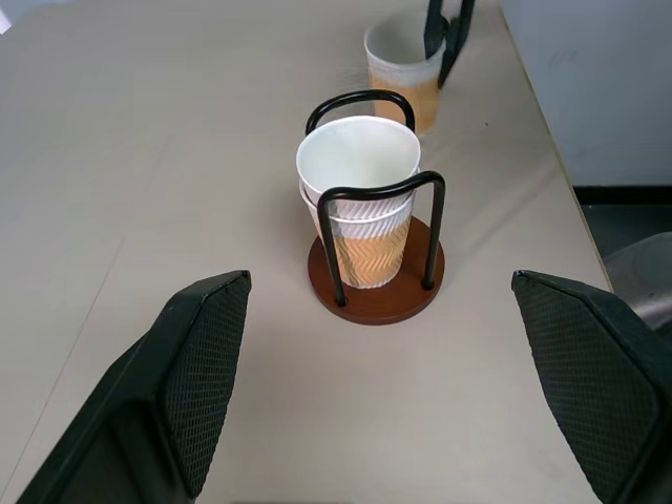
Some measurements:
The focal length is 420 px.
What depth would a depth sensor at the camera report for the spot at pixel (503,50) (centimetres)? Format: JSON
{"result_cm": 46.7}
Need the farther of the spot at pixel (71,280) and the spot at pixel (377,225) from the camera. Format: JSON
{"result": "spot at pixel (71,280)"}
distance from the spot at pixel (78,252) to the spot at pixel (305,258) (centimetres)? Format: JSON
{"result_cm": 21.0}
